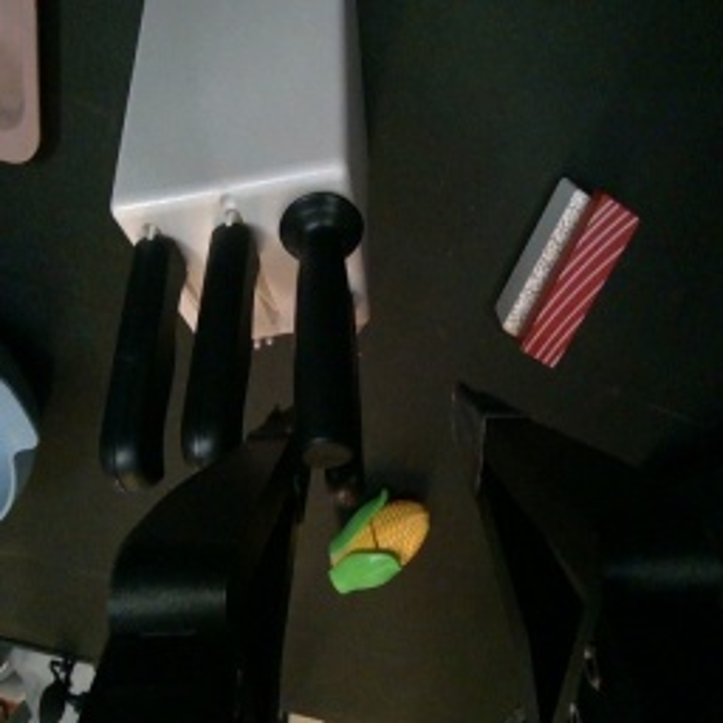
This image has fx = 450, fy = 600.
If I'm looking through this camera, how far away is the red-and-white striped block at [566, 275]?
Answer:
0.237 m
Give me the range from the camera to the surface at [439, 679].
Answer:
0.444 m
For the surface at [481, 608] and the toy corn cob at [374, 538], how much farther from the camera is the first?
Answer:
0.077 m
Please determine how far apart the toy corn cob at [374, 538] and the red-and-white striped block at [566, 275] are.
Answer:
0.185 m
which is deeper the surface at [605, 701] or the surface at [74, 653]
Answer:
the surface at [74, 653]
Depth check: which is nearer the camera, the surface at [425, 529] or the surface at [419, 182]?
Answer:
the surface at [419, 182]
